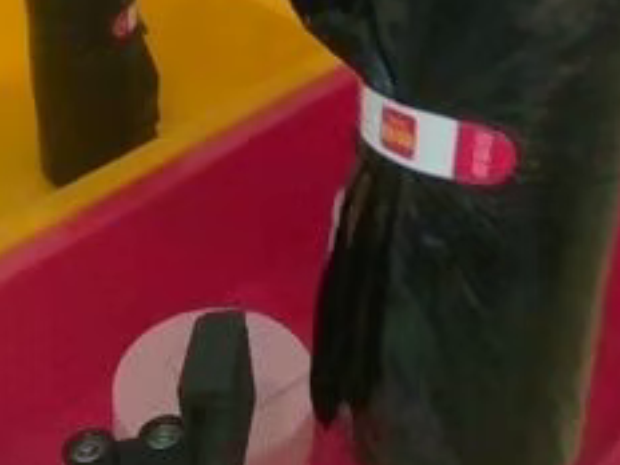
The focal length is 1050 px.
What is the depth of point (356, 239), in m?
0.187
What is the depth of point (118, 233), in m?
0.328
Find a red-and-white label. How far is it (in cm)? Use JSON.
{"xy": [439, 140], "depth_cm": 16.8}
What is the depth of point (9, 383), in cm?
31.6
